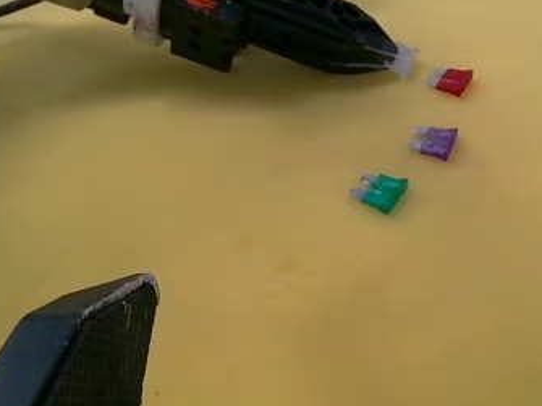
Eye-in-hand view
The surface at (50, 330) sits 0.073 m from the camera.
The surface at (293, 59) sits 0.312 m from the camera.
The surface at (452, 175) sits 0.262 m from the camera.
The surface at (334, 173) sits 0.265 m from the camera.
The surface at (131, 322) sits 0.093 m from the camera.
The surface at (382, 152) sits 0.274 m from the camera.
